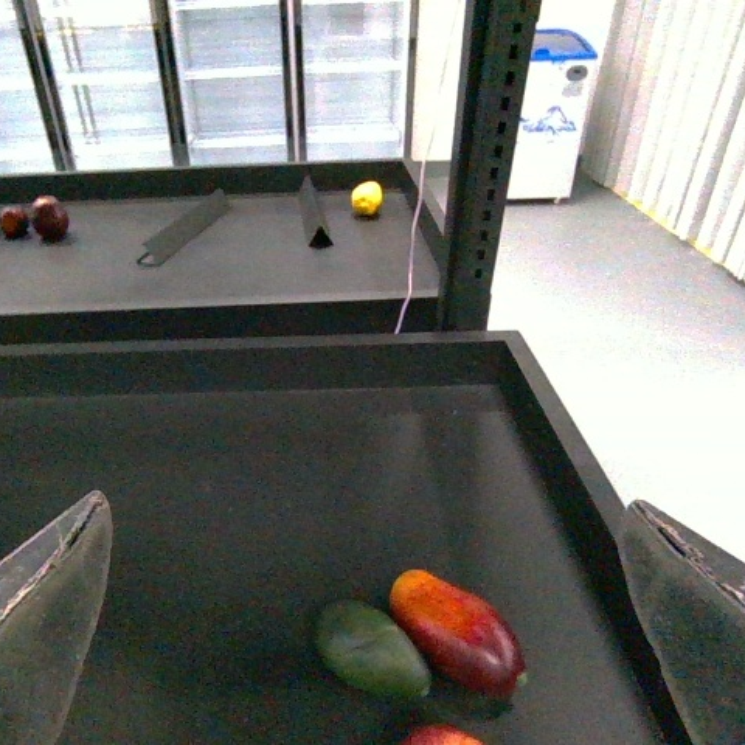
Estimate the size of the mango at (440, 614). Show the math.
Real size: about 12.4 cm
Edges: (401, 575), (514, 688)
Apparent size = sqrt((514 - 401)^2 + (688 - 575)^2) = 160 px
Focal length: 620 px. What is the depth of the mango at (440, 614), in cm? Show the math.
Depth = focal length * real size / apparent size = 620 * 12.4 / 160 = 48.0 cm
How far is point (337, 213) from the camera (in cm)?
144.3
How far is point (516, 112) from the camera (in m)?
0.687
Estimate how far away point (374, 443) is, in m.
0.749
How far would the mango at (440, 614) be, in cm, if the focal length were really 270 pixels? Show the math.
Depth = focal length * real size / apparent size = 270 * 12.4 / 160 = 20.9 cm
